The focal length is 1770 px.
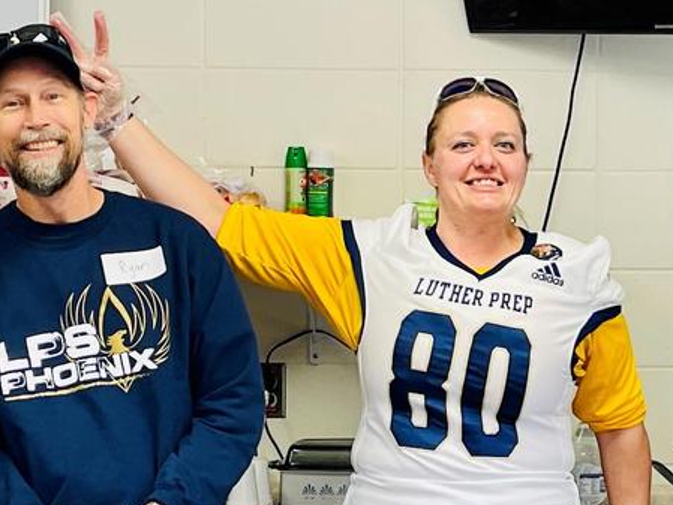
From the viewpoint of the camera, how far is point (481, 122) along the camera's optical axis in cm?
278

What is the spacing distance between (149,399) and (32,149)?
0.41 m

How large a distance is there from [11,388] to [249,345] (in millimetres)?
366

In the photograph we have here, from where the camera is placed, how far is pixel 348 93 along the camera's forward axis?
3814 millimetres

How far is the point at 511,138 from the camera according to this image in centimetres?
280

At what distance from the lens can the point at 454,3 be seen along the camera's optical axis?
3.79 metres

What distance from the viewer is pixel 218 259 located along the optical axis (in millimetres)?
2823

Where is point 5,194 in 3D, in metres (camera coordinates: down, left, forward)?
(-0.11, 0.62, 3.44)

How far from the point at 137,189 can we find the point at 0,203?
0.35 m

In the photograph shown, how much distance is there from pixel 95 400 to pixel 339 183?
122 centimetres

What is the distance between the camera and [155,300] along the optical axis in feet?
9.02

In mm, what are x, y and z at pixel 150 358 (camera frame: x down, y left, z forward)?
(163, 278, 2726)

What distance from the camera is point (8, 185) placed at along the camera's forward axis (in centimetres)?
338

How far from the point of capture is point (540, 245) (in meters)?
2.89

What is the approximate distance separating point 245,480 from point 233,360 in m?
0.66

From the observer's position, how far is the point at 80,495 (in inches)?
105

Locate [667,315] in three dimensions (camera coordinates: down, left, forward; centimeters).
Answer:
(13, -71, 374)
